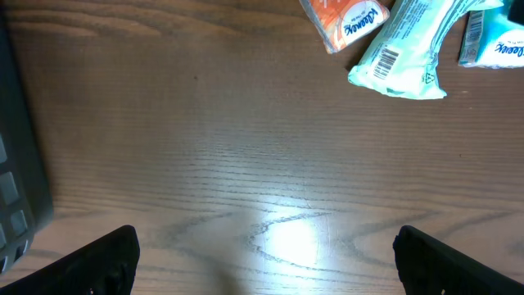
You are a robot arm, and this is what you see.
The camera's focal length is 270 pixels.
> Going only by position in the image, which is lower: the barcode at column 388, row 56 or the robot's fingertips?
The robot's fingertips
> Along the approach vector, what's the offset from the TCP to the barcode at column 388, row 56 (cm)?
~15.7 centimetres
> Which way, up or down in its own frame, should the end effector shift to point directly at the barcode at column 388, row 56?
Up
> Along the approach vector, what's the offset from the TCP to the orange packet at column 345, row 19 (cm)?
~16.1 centimetres
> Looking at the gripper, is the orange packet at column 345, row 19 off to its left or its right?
Right
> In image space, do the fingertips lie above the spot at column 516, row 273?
Yes
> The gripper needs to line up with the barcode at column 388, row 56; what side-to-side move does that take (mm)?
Right by 102 millimetres
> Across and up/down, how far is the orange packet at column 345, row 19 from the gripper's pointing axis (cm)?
Right by 6.4 centimetres and up by 7.2 centimetres
